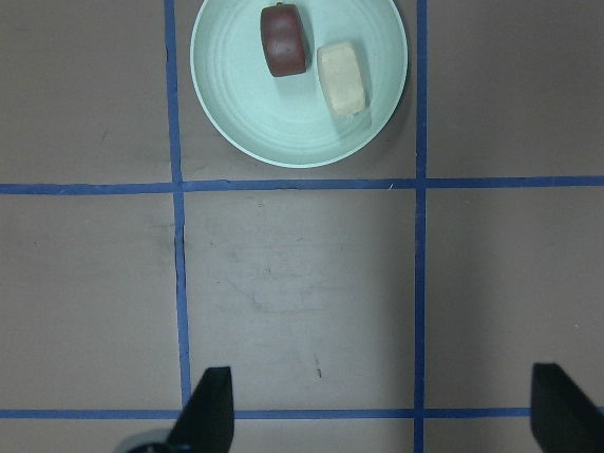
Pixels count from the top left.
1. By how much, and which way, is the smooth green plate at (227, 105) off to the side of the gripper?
left 12.2 cm
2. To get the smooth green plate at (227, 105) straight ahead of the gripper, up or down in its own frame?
up
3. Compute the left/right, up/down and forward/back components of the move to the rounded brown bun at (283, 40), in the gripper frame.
left 6.3 cm, up 17.0 cm and forward 28.9 cm
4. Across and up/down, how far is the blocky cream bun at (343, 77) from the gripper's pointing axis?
left 1.0 cm and up 13.7 cm
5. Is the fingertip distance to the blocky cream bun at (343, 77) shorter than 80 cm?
yes
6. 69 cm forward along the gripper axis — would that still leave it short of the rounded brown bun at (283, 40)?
no
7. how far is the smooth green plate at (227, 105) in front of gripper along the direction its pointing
32.4 cm
